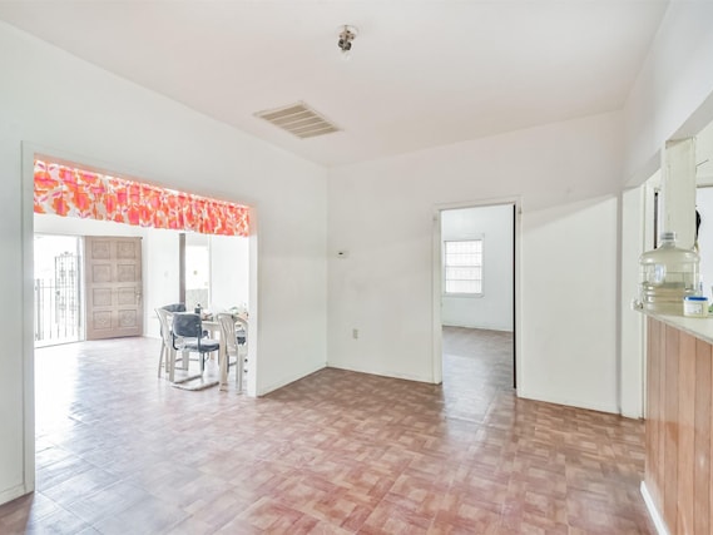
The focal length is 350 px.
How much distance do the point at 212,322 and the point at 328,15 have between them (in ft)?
11.5

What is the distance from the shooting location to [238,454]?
2.55 meters

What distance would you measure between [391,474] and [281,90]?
9.40 feet

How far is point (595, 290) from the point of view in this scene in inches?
131

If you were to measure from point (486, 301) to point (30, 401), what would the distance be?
7.23m

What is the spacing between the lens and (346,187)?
469 centimetres

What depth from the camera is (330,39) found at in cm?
211

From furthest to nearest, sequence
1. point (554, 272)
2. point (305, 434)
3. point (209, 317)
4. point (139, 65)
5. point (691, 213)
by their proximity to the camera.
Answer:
point (209, 317), point (554, 272), point (305, 434), point (139, 65), point (691, 213)

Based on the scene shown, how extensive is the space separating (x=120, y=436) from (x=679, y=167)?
4250 mm

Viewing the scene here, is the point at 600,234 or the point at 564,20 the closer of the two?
the point at 564,20

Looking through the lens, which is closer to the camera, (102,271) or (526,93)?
(526,93)

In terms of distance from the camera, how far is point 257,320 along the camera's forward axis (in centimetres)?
377

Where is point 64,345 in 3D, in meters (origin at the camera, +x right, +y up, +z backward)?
(-5.10, -1.36, -6.15)

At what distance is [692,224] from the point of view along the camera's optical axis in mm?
1944

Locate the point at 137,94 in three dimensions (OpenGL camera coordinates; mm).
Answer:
(-1638, 1290, -2630)

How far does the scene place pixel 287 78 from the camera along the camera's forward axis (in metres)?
2.55

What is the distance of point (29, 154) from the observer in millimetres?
2099

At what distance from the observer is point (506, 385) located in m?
4.03

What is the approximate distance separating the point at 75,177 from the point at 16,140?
4.38 feet

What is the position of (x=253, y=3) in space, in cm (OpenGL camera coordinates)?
(-53, 136, -182)

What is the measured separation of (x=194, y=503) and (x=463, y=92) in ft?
10.9

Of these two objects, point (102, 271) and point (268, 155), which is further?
point (102, 271)

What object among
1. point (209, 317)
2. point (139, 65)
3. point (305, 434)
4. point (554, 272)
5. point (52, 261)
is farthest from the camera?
point (52, 261)
